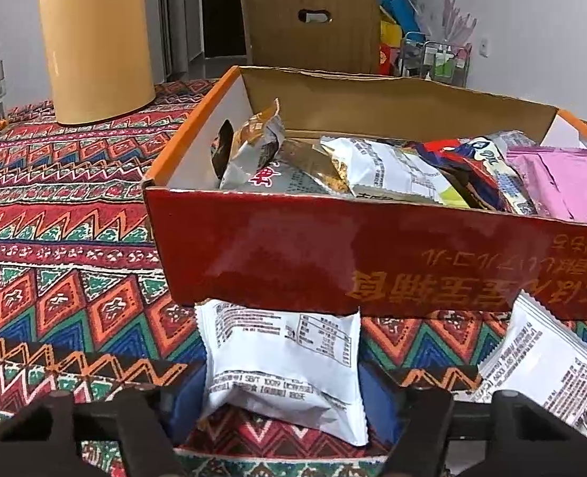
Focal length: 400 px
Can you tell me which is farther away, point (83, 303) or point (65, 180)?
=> point (65, 180)
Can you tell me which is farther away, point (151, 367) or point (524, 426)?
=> point (151, 367)
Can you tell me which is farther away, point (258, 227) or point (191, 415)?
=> point (258, 227)
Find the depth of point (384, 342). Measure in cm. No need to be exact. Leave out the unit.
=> 18
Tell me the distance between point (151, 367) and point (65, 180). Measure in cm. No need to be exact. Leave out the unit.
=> 23
